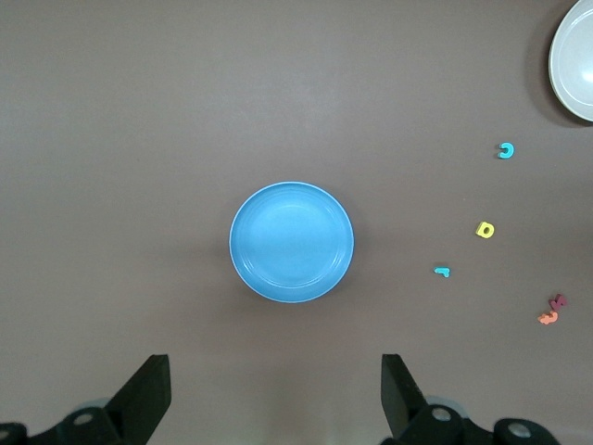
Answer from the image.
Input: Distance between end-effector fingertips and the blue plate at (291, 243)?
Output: 16.8 in.
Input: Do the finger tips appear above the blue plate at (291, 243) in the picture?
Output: No.
